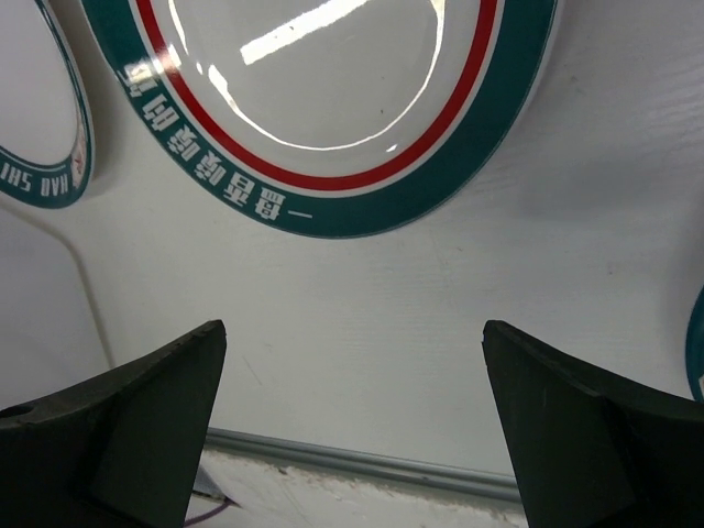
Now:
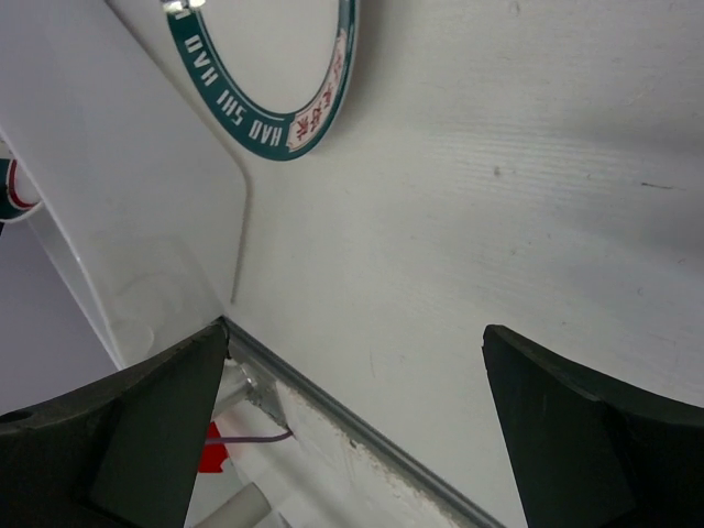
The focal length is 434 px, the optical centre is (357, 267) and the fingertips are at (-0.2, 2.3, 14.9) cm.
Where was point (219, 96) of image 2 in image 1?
[1, 171]
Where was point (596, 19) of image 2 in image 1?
out of view
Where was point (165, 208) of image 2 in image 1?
out of view
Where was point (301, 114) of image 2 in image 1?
[75, 152]
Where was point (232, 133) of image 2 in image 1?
[25, 200]
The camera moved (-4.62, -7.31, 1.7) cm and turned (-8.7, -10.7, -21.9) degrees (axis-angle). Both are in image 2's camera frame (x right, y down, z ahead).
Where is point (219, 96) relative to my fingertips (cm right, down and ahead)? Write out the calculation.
Match in image 1: (1, 171)
Lens distortion: small
Corrected for the turn = (1, 171) rotated by (8.7, 10.7, 21.9) degrees = (168, 9)
Parallax in y = 9 - 96 = -87 px
Pixels from centre = 9 - 267 = -258 px
Depth = (focal length × move down - pixels from centre × move ahead) / parallax = (434 × (-7.31) - (-258) × 1.7) / (-87) = (-3172.54 - (-438.6)) / (-87) = -2733.94 / (-87) = 31.4 cm
Right of the camera ≈ -10.1 cm
Down from the camera ≈ -12.5 cm
From the fingertips = (right, down, depth) - fingertips = (-10.1, -12.5, 31.4) - (-0.2, 2.3, 14.9) = (-9.9, -14.8, 16.5) cm
Between the fingers? no
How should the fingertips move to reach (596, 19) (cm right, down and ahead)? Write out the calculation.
Match in image 1: out of view, so can't triangulate
Depth by eye ≈ 13.9 cm
Right of the camera ≈ 7.8 cm
Down from the camera ≈ -8.1 cm
From the fingertips = (right, down, depth) - fingertips = (7.8, -8.1, 13.9) - (-0.2, 2.3, 14.9) = (8.0, -10.4, -1.0) cm
Between the fingers? no
